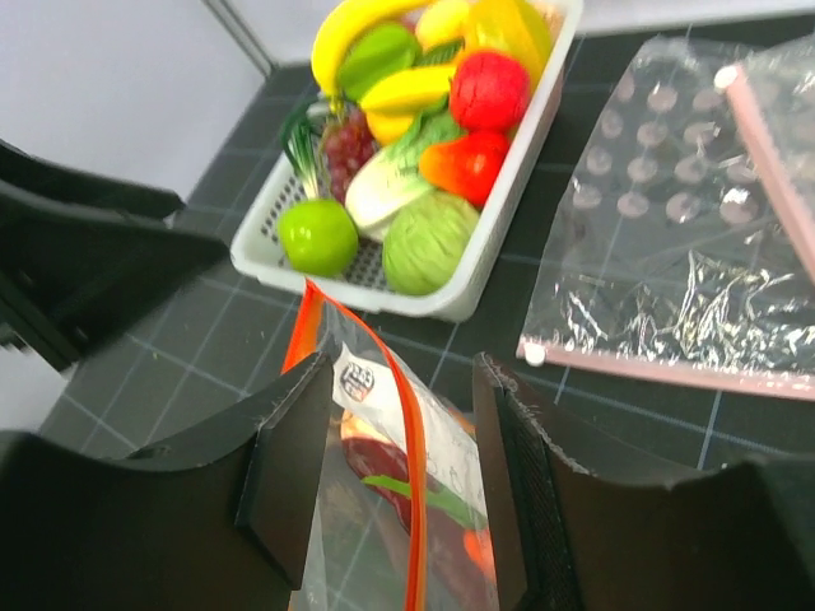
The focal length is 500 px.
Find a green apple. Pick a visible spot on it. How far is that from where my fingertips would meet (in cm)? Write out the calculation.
Where the fingertips would meet: at (399, 365), depth ≈ 14.9 cm
Green apple: at (315, 229), depth ≈ 45.9 cm
Ahead = object depth − fingertip depth = 45.9 − 14.9 = 31.0 cm
Right of the fingertips ≈ -8.4 cm
Down from the fingertips ≈ -8.7 cm
Distance = √(ahead² + right² + down²) = √(31.0² + (-8.4)² + (-8.7)²) = 33.3 cm
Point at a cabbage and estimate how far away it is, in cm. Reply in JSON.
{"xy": [431, 229], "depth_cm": 39.3}
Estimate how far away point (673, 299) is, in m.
0.378
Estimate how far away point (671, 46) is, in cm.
45.3
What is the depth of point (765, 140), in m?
0.372
